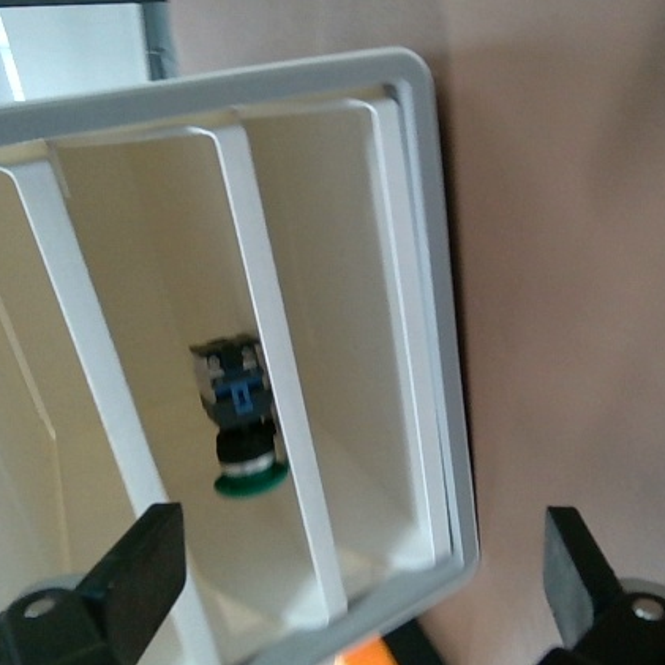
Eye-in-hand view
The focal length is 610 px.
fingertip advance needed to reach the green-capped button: 6 inches
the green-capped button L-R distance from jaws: Left by 3 inches
